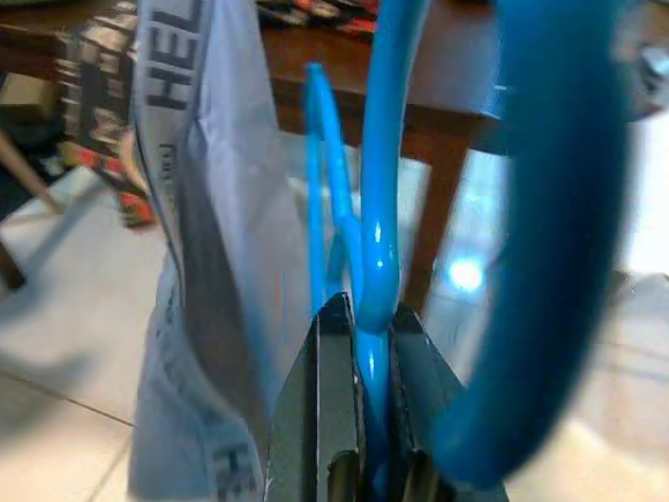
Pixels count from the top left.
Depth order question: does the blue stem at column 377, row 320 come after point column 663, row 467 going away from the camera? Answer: No
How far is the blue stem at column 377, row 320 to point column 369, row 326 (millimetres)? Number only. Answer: 2
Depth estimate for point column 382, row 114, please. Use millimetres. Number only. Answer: 83
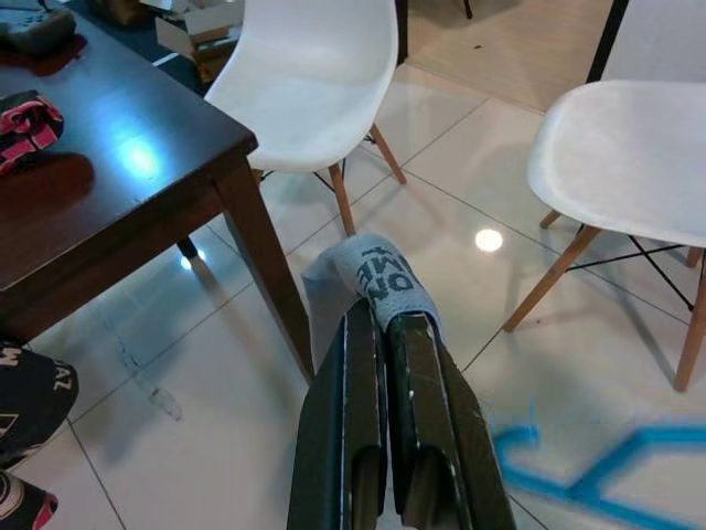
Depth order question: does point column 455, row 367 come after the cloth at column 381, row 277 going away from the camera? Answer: No
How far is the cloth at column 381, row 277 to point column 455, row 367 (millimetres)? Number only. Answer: 28
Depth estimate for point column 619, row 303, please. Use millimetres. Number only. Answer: 1036
